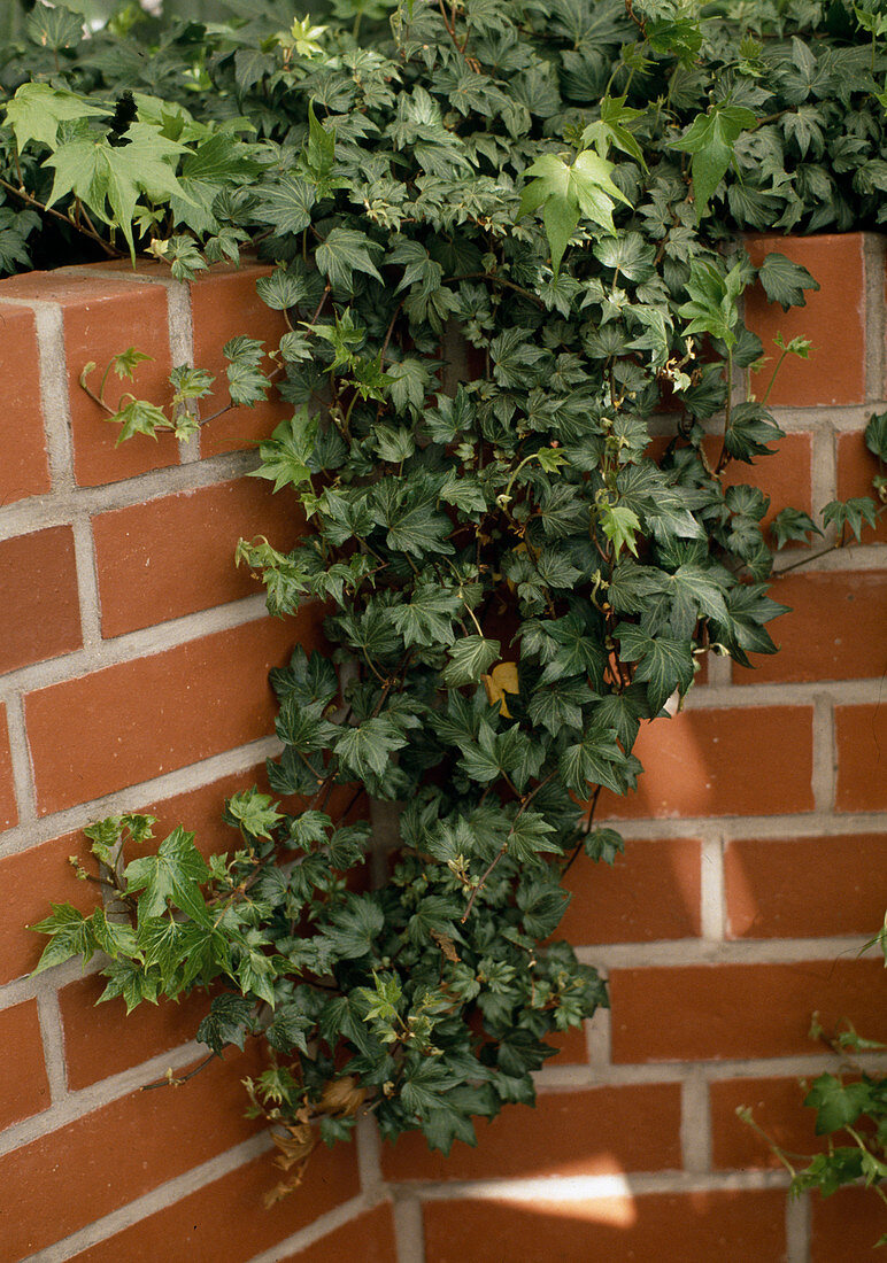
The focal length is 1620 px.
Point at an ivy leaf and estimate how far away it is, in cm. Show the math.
Pixel: (117, 175)
Edges: (53, 179), (174, 171)
Size in the image = sqrt((174 - 53)^2 + (179 - 171)^2) = 121 px
Actual size: about 6.9 cm
Distance from the camera = focal length * actual size / size in the image = 1620 * 6.9 / 121 = 92.4 cm
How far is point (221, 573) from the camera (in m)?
0.992
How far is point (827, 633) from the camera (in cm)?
109.1
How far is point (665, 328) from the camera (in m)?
0.987
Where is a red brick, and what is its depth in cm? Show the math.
Pixel: (558, 1137)
Edges: (382, 1164), (680, 1120)
Size in the image = sqrt((680 - 382)^2 + (1164 - 1120)^2) = 301 px
Actual size: about 21.5 cm
Distance from the camera = focal length * actual size / size in the image = 1620 * 21.5 / 301 = 115.7 cm
